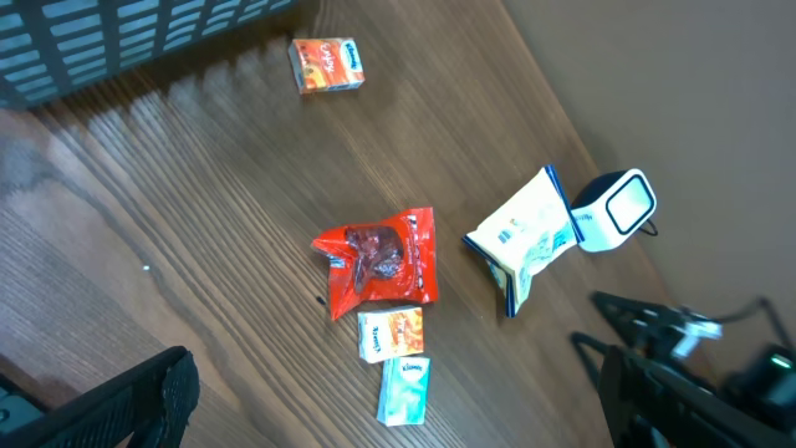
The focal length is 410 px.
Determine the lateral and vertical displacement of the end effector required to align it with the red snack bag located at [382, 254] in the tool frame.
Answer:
Left: 17 mm, down: 143 mm.
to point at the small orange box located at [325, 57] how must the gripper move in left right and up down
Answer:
Left: 80 mm, up: 43 mm.
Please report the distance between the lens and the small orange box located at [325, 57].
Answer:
436 mm.
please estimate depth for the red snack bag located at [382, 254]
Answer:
426 mm.
